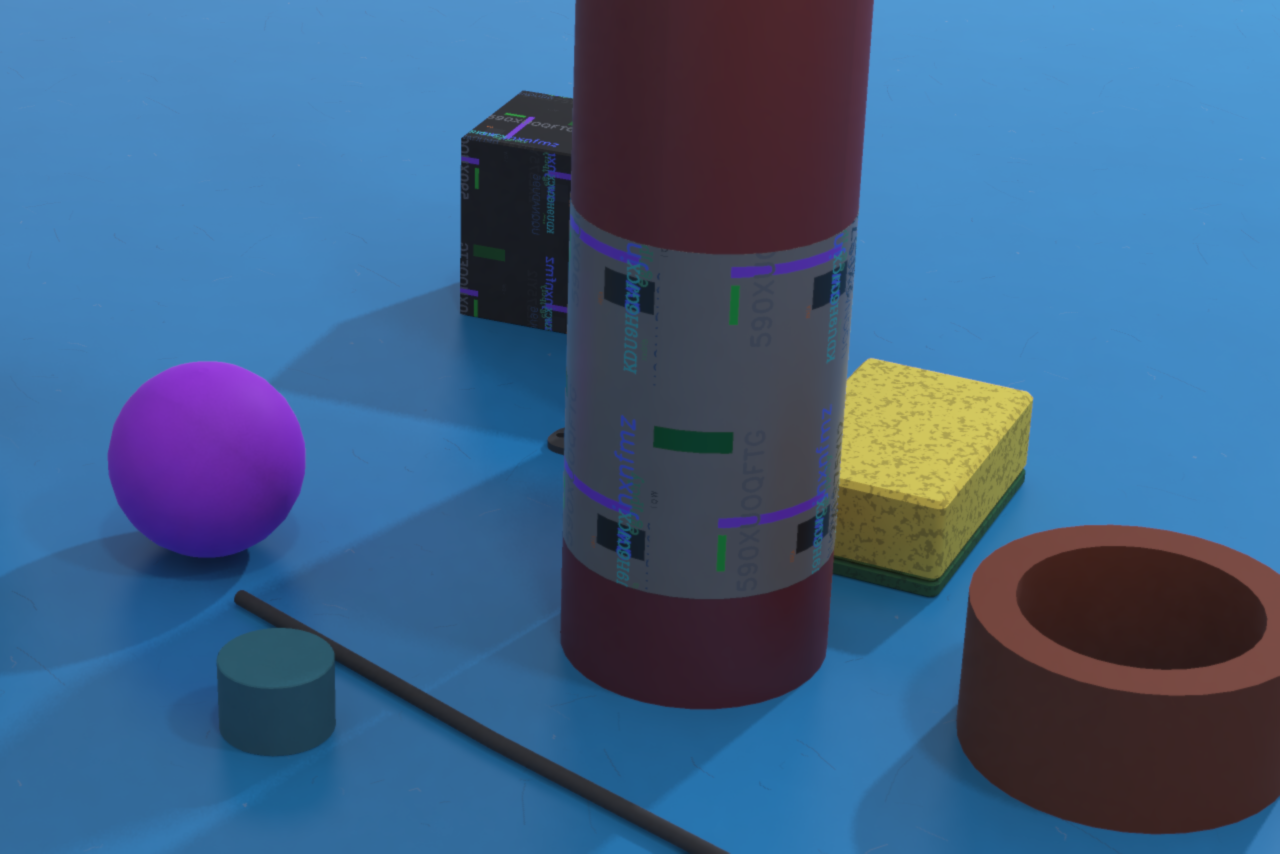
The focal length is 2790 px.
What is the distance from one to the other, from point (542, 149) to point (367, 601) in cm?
24.5

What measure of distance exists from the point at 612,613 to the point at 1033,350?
32.3 centimetres

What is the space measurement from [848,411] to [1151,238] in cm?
31.0

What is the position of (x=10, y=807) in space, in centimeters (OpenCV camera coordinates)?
(-18.5, 11.2, 81.9)

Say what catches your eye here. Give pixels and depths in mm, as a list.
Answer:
- cylinder (276, 691): 837 mm
- sponge (923, 472): 953 mm

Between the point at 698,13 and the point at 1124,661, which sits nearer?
the point at 698,13

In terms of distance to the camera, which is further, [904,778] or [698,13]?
[904,778]

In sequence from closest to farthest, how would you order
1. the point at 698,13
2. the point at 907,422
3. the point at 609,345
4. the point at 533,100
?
the point at 698,13
the point at 609,345
the point at 907,422
the point at 533,100

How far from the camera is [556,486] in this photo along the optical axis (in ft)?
3.327

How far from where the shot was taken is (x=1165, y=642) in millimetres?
897

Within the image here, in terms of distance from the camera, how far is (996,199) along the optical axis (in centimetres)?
128.8

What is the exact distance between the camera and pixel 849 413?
0.993 meters

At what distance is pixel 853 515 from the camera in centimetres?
94.8

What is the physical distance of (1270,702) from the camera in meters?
0.819

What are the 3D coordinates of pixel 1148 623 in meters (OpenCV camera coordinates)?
(0.163, 0.063, 0.896)

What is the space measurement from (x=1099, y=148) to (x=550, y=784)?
621 mm

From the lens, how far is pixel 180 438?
91.9 cm

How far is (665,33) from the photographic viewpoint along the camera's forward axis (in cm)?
78.6
